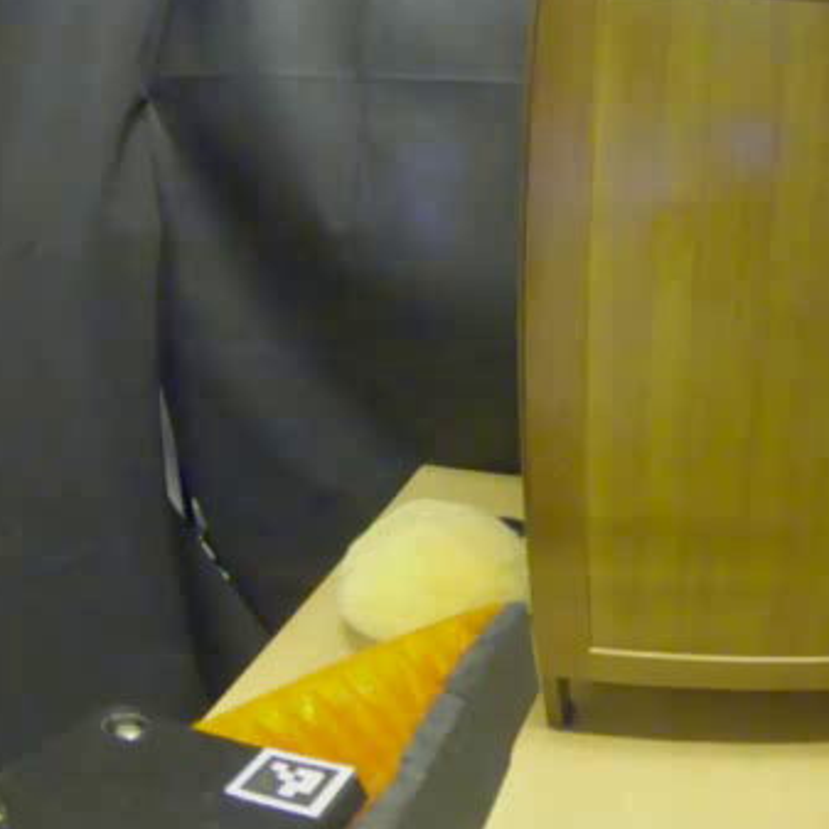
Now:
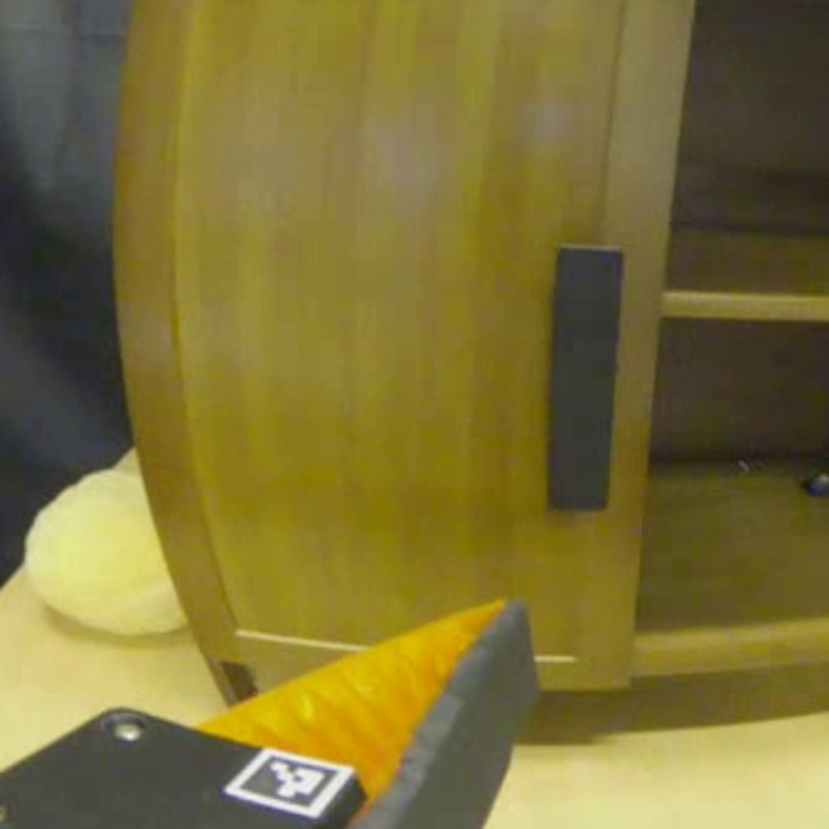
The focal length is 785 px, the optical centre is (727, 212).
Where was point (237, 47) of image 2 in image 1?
[648, 108]
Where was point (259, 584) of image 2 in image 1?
[623, 603]
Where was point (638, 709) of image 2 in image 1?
out of view
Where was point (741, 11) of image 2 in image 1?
out of view
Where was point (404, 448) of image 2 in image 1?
[798, 472]
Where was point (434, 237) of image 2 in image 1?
out of view
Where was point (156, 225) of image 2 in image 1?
[566, 274]
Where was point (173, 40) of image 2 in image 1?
[578, 100]
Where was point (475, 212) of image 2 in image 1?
out of view
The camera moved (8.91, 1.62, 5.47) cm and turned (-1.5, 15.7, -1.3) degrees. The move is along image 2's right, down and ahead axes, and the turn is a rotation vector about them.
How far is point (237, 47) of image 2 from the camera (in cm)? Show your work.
Match in image 1: (648, 108)
Lens distortion: too large to triangulate
Depth ≈ 31.8 cm
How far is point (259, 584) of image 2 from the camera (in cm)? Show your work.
Match in image 1: (623, 603)
Lens distortion: too large to triangulate
Depth ≈ 36.1 cm
